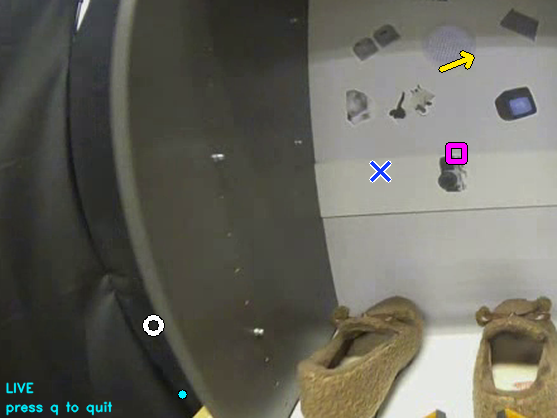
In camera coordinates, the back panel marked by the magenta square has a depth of 16.7 in.
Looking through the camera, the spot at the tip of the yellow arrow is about 15.8 in away.
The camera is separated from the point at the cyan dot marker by 40.2 in.
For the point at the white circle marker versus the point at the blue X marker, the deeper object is the point at the white circle marker.
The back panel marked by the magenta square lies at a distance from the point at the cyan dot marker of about 39.3 in.
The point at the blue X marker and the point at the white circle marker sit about 30.7 in from each other.
